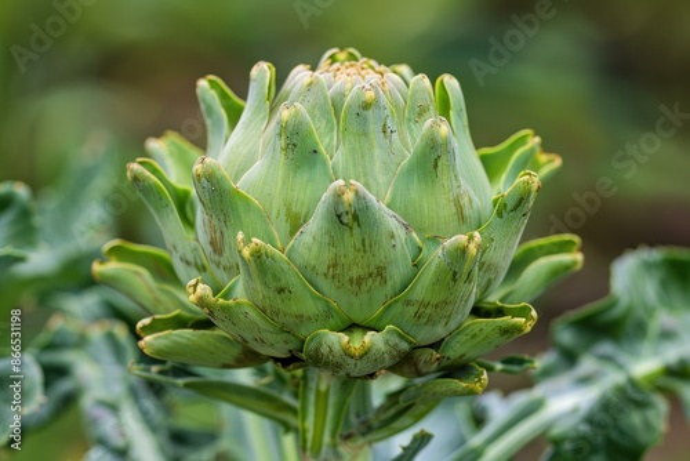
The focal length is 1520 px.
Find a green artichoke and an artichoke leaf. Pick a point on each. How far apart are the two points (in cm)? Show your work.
Green artichoke: at (338, 227), depth ≈ 35.4 cm
Artichoke leaf: at (228, 392), depth ≈ 39.7 cm
Difference in the image plane ≈ 5.2 cm
Depth difference = 39.7 − 35.4 = 4.3 cm
Total distance = √(difference in the image plane² + depth difference²) = √(5.2² + 4.3²) = 6.7 cm
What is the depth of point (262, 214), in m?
0.362
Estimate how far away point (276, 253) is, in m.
0.354
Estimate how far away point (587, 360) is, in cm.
51.5
